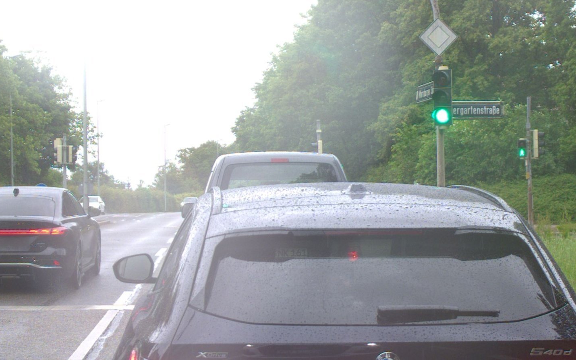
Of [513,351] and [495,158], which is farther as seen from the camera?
[495,158]

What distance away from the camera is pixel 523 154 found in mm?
49790

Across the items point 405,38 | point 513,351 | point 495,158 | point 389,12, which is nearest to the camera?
point 513,351

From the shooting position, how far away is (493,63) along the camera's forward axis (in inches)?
2288

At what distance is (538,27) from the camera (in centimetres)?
5851

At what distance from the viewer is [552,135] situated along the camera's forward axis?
139 ft

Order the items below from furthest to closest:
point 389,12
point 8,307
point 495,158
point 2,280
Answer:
point 389,12, point 495,158, point 2,280, point 8,307

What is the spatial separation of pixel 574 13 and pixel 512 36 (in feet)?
14.4

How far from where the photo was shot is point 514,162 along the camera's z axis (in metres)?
49.7

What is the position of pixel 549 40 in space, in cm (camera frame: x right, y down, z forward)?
(1069, -569, 5683)

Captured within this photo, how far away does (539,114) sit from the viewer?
172 feet

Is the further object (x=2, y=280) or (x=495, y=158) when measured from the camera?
(x=495, y=158)

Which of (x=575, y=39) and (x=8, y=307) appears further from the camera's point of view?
(x=575, y=39)

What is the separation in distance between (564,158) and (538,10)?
15.0 metres

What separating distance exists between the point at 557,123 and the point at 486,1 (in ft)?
30.8

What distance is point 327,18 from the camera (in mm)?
69958

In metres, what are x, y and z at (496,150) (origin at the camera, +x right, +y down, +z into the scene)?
(7.61, -1.09, 50.68)

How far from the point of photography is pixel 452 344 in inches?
170

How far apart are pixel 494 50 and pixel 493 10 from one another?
391cm

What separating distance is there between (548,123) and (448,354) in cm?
4809

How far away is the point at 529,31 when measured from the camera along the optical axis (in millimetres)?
58187

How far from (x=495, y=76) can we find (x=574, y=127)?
288 inches

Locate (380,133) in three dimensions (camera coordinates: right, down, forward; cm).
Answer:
(443, -222, 6623)
